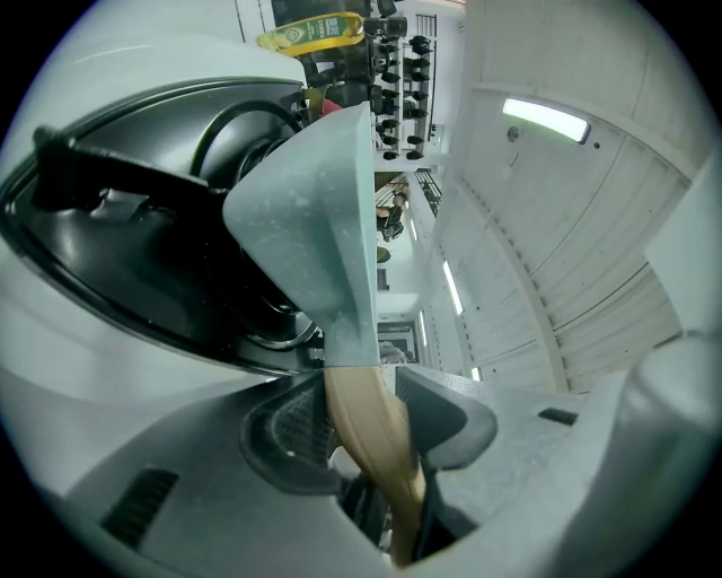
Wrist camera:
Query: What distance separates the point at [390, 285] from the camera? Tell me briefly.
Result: From the viewpoint of this photo, the point at [390, 285] is 188.9 inches away.
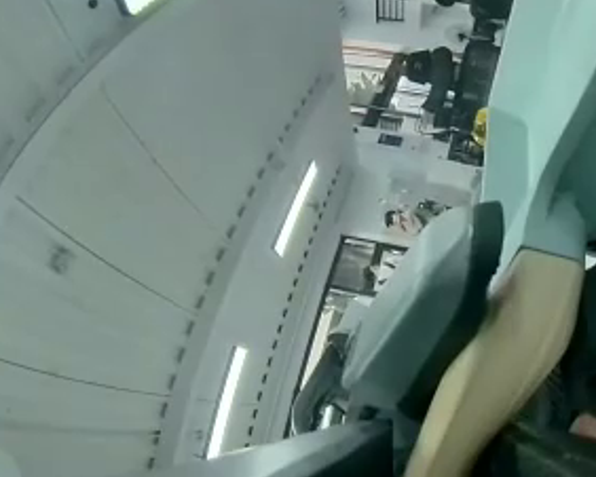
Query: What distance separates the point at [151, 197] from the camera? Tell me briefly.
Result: From the viewpoint of this photo, the point at [151, 197] is 92.5 inches away.
